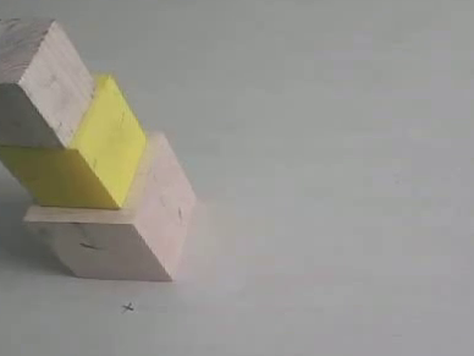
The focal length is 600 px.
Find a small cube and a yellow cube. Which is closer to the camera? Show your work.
Small cube: pixel (21, 80), depth ≈ 30.4 cm
Yellow cube: pixel (88, 174), depth ≈ 36.0 cm
Depths: 30.4 < 36.0
Closer: small cube
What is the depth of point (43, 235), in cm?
42.0
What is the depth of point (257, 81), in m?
0.549
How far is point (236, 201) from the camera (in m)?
0.478
